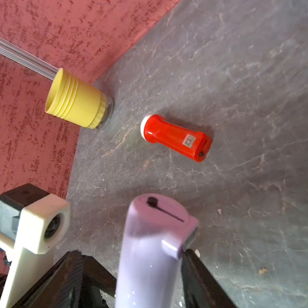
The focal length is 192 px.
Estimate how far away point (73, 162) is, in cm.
67.8
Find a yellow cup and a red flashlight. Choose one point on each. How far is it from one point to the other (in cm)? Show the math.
Yellow cup: at (76, 106), depth ~ 48.3 cm
Red flashlight: at (176, 137), depth ~ 28.3 cm
Offset in the image plane ~ 22.0 cm
Depth offset = 48.3 - 28.3 = 20.0 cm
Distance = sqrt(offset in the image plane**2 + depth offset**2) = sqrt(22.0**2 + 20.0**2) = 29.7 cm
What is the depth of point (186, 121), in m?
0.318
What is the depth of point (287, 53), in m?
0.223
